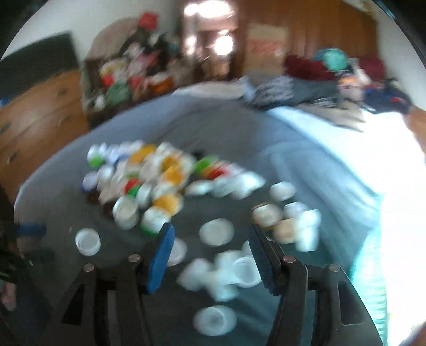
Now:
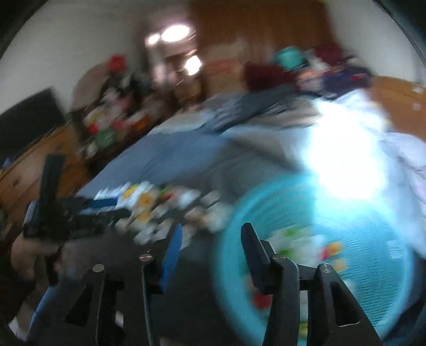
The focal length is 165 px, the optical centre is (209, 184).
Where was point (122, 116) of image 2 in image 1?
[142, 75]
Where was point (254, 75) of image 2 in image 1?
[296, 64]
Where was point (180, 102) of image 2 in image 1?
[205, 76]
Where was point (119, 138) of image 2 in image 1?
[135, 96]
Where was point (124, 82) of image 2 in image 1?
[153, 40]
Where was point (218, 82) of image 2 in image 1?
[257, 61]
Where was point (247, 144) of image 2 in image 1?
[300, 130]
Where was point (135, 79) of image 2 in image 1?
[165, 40]
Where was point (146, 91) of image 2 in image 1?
[174, 55]
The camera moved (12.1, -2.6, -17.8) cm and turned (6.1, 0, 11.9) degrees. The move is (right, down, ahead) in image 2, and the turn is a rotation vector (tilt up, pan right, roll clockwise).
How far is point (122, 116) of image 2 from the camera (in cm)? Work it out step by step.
In image 1: (142, 75)
Lens distortion: too large to triangulate
Estimated depth ≈ 150.3 cm
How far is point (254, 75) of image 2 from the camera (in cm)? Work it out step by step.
In image 1: (296, 64)
Lens distortion: too large to triangulate
Estimated depth ≈ 136.2 cm
